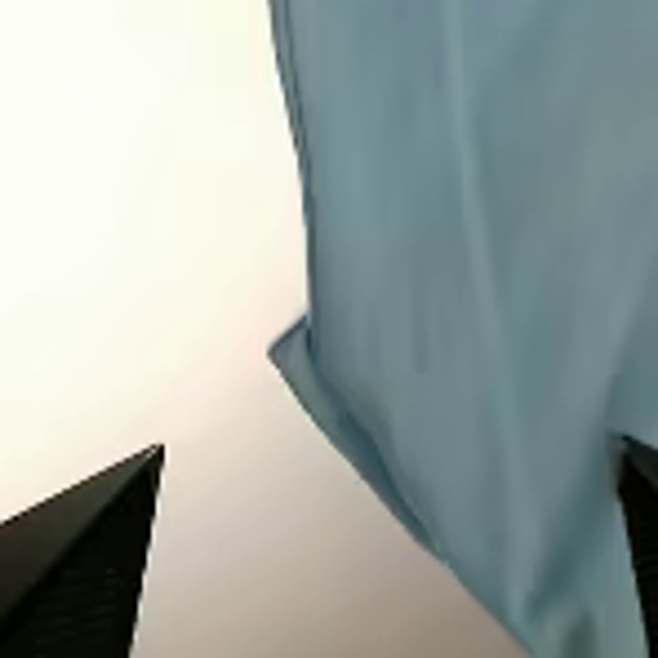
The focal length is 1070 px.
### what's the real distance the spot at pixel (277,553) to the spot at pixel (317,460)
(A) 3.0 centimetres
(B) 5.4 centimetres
A

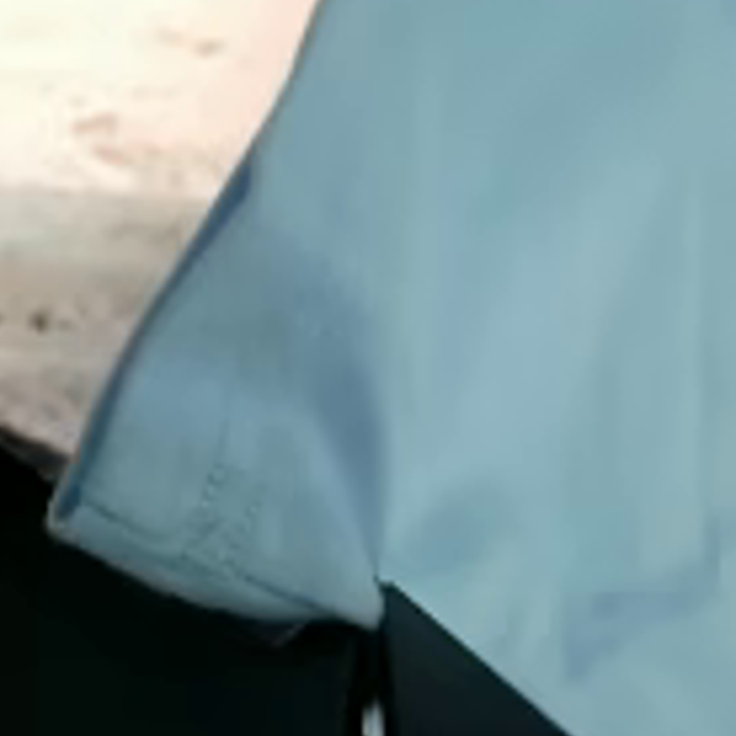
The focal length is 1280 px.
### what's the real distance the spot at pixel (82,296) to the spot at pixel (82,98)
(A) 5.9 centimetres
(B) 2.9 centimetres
B

